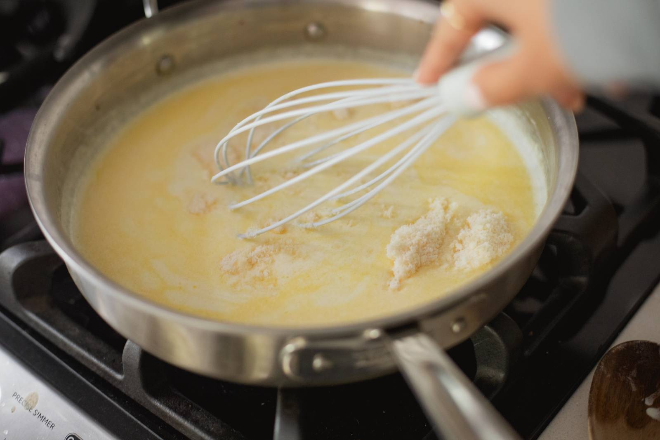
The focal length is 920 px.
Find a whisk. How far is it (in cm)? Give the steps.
Position in the image: (370, 92)
Edges: (212, 179), (445, 108)
Apparent span = sqrt((445 - 212)^2 + (179 - 108)^2) = 244 px
Actual span ≈ 13.0 cm
Distance = focal length * actual span / apparent span = 920 * 13.0 / 244 = 49.0 cm
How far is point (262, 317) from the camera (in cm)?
49.0
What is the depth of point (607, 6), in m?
0.329
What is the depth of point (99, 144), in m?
0.604
